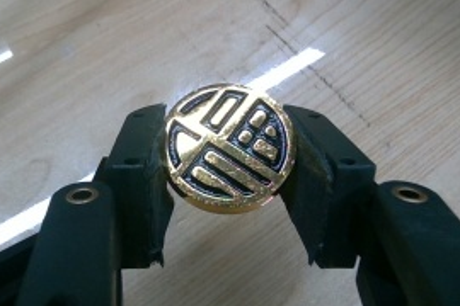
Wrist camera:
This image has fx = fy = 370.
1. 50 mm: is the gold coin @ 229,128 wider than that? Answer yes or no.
no
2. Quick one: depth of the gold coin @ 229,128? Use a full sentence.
The camera is separated from the gold coin @ 229,128 by 0.096 m.
